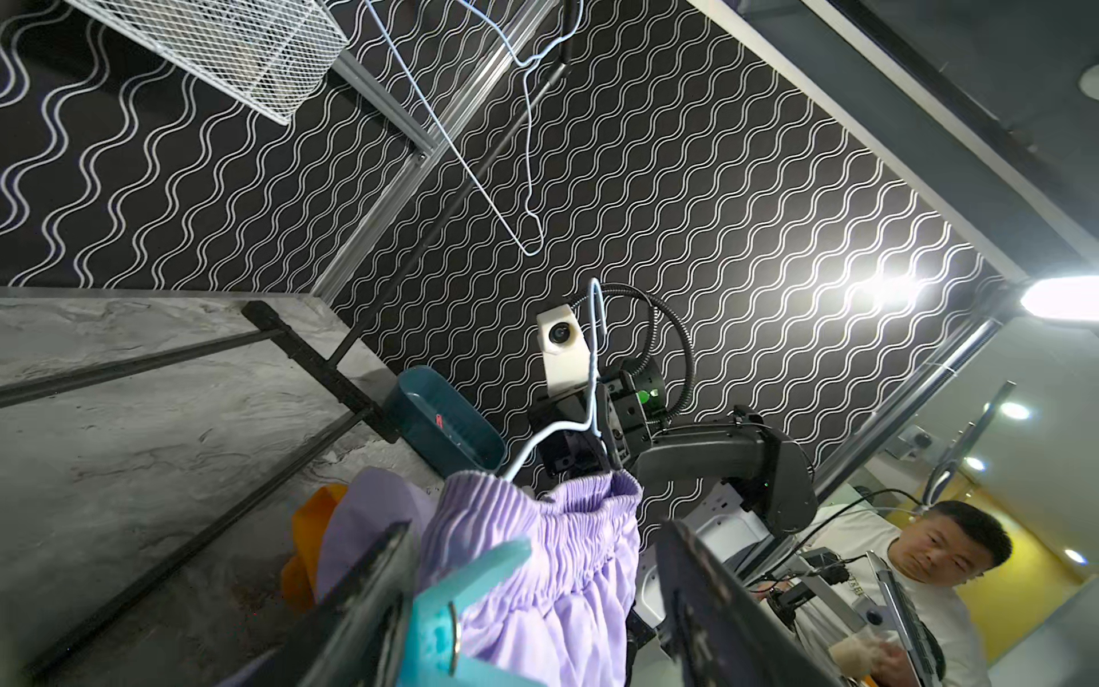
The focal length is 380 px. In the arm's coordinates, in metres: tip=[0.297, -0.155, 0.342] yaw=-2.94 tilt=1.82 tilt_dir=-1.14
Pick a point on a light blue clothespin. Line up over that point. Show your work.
Light blue clothespin: pixel (433, 664)
Where the gripper would land: (462, 633)
Gap right in the image ≈ -0.005 m
Gap up in the image ≈ -0.010 m
Image right, in the arm's axes = (cos(yaw), sin(yaw)) = (cos(-2.94), sin(-2.94)) = (-0.980, -0.200)
Image up, in the arm's axes = (-sin(yaw), cos(yaw)) = (0.200, -0.980)
Move = gap right * image right + gap up * image up = -0.005 * (-0.980, -0.200) + (-0.010) * (0.200, -0.980) = (0.003, 0.011) m
Target = tip + move = (0.297, -0.155) + (0.003, 0.011) = (0.300, -0.144) m
Length of the move = sqrt(0.003^2 + 0.011^2) = 0.011 m
Lined up already (within 0.02 m)? 0.011 < 0.02, so yes
